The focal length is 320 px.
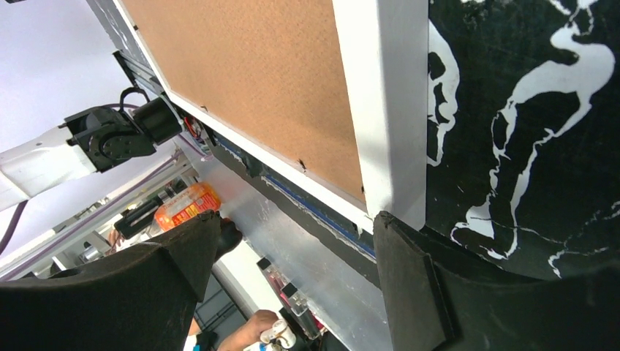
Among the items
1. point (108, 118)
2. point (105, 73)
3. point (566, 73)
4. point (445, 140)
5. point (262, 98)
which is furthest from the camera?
point (105, 73)

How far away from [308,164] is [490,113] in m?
0.113

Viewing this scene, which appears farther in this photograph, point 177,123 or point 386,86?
point 177,123

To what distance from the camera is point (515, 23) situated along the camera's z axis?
0.287 feet

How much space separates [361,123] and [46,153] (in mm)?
444

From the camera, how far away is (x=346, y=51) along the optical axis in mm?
110

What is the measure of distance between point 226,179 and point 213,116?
290mm

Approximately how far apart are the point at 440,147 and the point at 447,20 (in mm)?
52

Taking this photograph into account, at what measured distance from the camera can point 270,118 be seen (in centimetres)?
20.6

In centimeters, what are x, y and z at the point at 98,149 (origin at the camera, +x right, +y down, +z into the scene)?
(-28.6, -4.0, 42.4)

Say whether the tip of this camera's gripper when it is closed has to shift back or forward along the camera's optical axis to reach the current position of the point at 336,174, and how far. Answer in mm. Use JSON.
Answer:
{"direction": "forward", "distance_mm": 32}

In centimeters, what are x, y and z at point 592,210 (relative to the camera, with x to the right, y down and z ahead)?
(9.2, 1.0, 10.2)

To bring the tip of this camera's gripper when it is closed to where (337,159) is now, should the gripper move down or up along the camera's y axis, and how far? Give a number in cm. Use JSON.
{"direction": "up", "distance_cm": 2.8}

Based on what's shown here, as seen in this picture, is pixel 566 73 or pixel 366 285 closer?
pixel 566 73

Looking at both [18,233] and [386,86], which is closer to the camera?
[386,86]

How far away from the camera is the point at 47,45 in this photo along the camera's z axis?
594mm

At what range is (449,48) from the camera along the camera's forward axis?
0.106 m

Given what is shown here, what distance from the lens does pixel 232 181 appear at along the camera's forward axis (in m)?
0.536

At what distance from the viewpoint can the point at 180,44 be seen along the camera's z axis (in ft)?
0.844

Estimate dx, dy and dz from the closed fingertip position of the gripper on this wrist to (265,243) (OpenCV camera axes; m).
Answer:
(-0.090, 0.123, 0.535)

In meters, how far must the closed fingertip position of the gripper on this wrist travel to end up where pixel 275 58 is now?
0.081

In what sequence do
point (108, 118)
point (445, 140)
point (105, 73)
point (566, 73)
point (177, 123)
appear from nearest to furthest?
point (566, 73)
point (445, 140)
point (108, 118)
point (177, 123)
point (105, 73)

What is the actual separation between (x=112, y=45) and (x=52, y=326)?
77.3cm

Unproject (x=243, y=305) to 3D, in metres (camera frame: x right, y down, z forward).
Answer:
(-0.489, 0.928, 2.318)

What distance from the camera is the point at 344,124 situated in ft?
0.490

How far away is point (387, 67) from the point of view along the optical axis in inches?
4.10

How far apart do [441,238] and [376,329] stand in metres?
0.276
